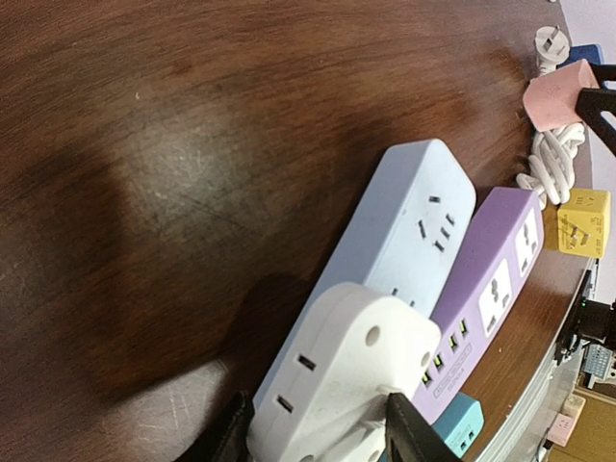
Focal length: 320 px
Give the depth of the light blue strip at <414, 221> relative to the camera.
11.4 centimetres.

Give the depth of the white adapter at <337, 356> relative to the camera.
7.2 centimetres.

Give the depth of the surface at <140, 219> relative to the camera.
8.9 centimetres.

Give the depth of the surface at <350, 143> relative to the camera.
12.8 centimetres.

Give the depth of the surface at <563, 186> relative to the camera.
20.4 centimetres.

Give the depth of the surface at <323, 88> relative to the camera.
11.8 centimetres.

